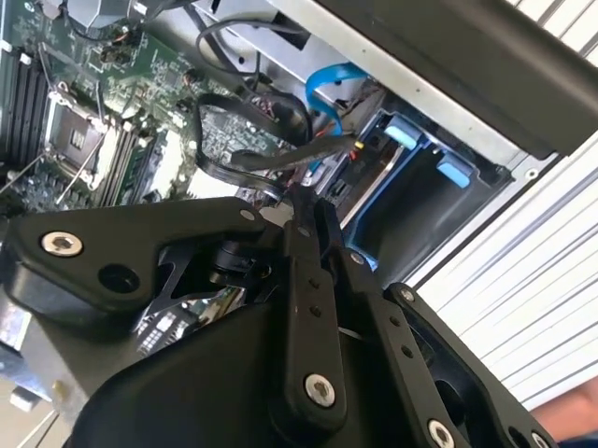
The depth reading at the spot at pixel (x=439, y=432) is 6.6 centimeters.
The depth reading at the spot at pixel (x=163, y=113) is 35.9 centimeters.
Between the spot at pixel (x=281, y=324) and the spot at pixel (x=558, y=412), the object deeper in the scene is the spot at pixel (x=558, y=412).
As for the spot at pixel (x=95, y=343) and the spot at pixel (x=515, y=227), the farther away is the spot at pixel (x=515, y=227).
